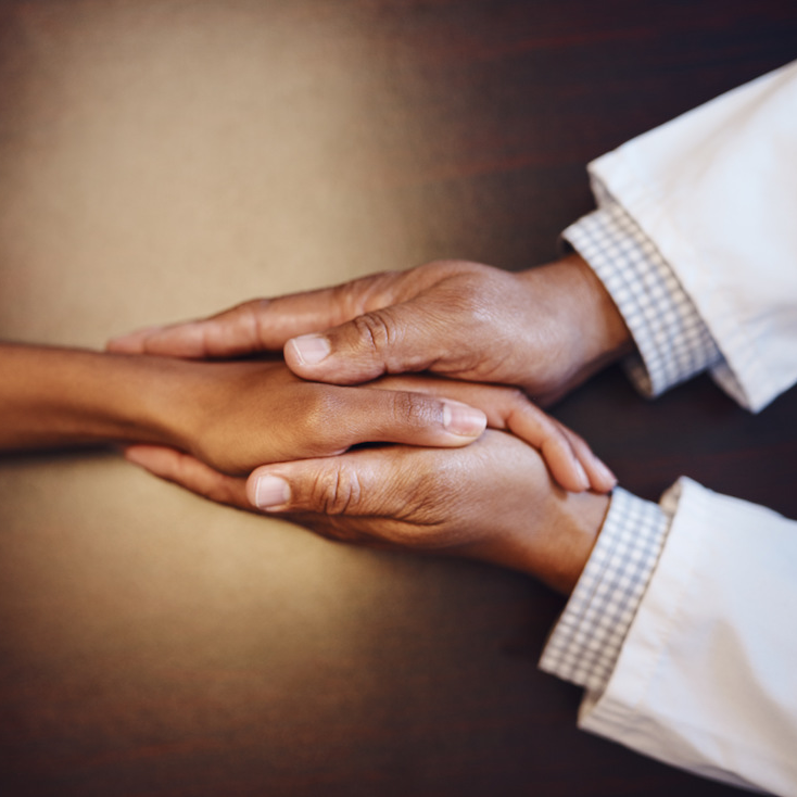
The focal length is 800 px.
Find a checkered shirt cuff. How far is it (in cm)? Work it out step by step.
Location: (607, 593)
Opposite edges: (571, 679), (647, 502)
Size in the image = √((647 - 571)² + (679 - 502)²) = 193 px
Real size ≈ 7.1 cm
Distance from the camera = focal length · real size / size in the image = 800 · 7.1 / 193 = 29.4 cm
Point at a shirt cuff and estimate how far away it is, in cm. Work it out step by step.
Location: (645, 299)
Opposite edges: (595, 185), (687, 378)
Size in the image = √((687 - 595)² + (378 - 185)²) = 214 px
Real size ≈ 8.2 cm
Distance from the camera = focal length · real size / size in the image = 800 · 8.2 / 214 = 30.7 cm
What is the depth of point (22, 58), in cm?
34.4
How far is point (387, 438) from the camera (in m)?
0.276
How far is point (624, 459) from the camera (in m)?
0.329
